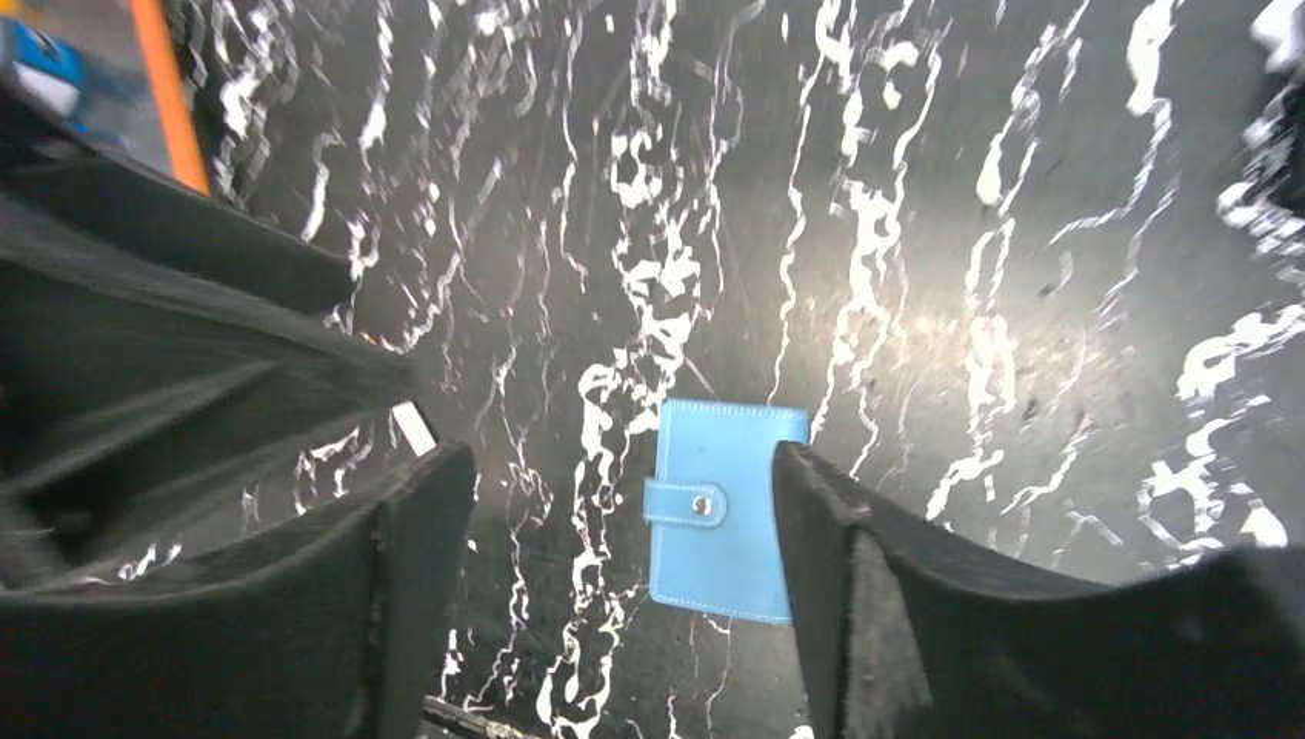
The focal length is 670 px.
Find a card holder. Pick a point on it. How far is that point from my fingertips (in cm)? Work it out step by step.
Where the fingertips would meet: pixel (618, 455), depth: about 14.9 cm
Card holder: pixel (708, 504), depth: about 33.2 cm
Forward = object depth - fingertip depth = 33.2 - 14.9 = 18.3 cm
Right of the fingertips: about 3.5 cm
Down from the fingertips: about 4.6 cm
Total distance = sqrt(forward^2 + right^2 + down^2) = sqrt(18.3^2 + 3.5^2 + 4.6^2) = 19.2 cm
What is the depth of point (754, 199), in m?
0.354
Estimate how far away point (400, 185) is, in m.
0.425
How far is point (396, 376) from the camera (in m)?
0.166
